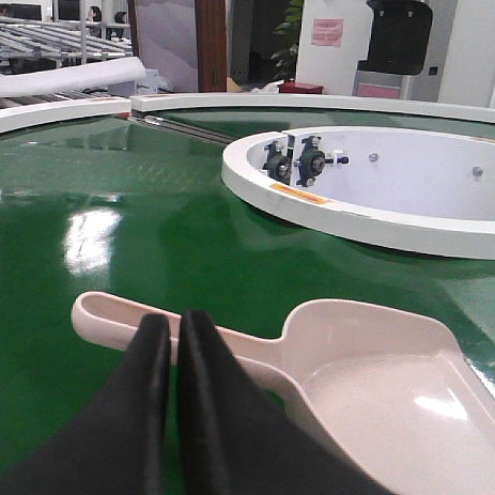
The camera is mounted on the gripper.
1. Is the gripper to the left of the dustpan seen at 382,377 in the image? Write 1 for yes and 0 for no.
1
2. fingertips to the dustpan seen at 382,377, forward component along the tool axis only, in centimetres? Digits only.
20.9
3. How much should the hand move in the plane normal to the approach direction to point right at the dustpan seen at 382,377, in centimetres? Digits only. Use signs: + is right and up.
(15.3, -17.9)
